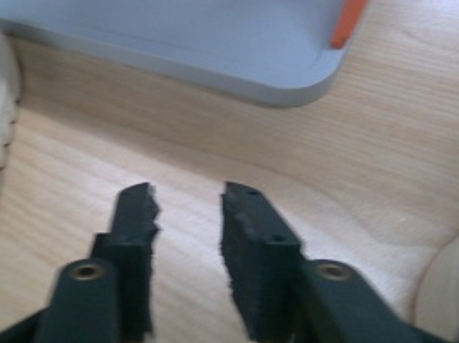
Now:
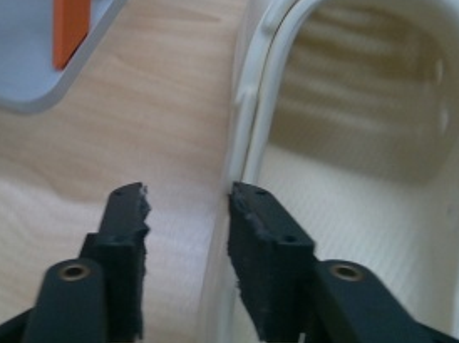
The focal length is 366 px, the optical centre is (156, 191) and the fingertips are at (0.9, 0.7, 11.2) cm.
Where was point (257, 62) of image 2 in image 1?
out of view
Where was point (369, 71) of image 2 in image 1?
out of view
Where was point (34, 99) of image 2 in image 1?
[302, 88]
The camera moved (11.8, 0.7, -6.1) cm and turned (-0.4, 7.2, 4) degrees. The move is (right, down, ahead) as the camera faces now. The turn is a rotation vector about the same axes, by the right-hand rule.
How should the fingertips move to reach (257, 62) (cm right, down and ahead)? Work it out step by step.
Same point in image 1: out of view, so can't triangulate
Estimated depth ~ 12.1 cm
Right of the camera = (x - centre x) * depth / focal length = (257 - 156) * 12.1 / 366 = 3.3 cm
Down from the camera = (y - centre y) * depth / focal length = (62 - 191) * 12.1 / 366 = -4.3 cm
From the fingertips = (right, down, depth) - fingertips = (3.3, -4.3, 12.1) - (0.9, 0.7, 11.2) = (2.4, -5.0, 0.9) cm
Between the fingers? no
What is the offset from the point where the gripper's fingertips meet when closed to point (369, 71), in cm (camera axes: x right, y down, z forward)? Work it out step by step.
Same point in image 1: out of view, so can't triangulate
Estimated depth ~ 20.2 cm
Right of the camera ~ 11.9 cm
Down from the camera ~ -6.8 cm
From the fingertips = (right, down, depth) - fingertips = (11.9, -6.8, 20.2) - (0.9, 0.7, 11.2) = (11.0, -7.5, 9.0) cm
Between the fingers? no
